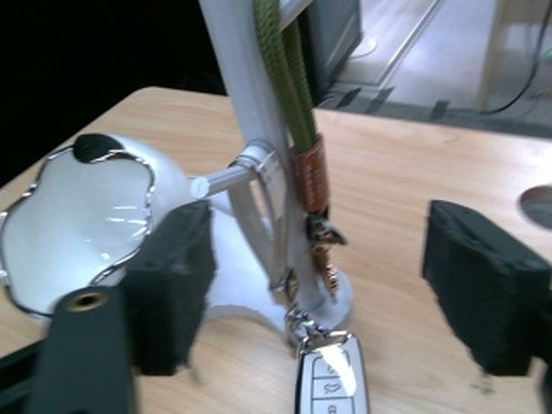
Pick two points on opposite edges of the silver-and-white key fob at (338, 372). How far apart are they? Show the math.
True size ≈ 3.4 cm
Edge pixels: (299, 372), (363, 372)
Size in the image = 363 - 299 = 64 px
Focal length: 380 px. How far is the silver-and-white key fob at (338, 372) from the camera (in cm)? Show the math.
Depth = focal length × true size / size in the image = 380 × 3.4 / 64 = 20.2 cm
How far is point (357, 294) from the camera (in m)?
0.264
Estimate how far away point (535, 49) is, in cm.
157.8
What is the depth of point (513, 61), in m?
1.569
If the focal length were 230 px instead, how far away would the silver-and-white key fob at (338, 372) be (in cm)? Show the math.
Depth = focal length × true size / size in the image = 230 × 3.4 / 64 = 12.2 cm
